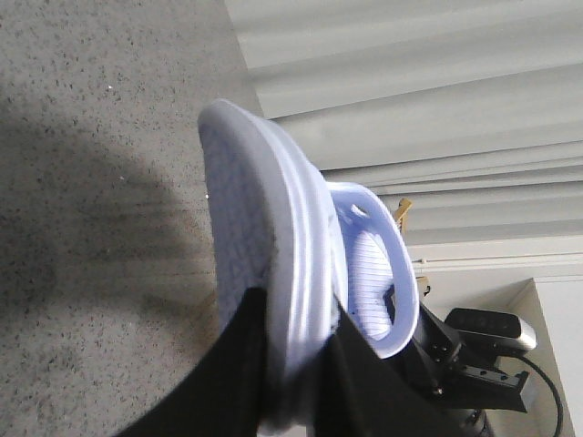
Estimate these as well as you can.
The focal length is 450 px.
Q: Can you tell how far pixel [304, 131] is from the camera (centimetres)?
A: 87.7 centimetres
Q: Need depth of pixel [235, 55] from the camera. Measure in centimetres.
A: 64.5 centimetres
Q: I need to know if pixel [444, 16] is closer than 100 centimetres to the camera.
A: yes
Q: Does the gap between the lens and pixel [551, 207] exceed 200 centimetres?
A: no
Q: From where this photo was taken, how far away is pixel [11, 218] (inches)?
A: 8.4 inches
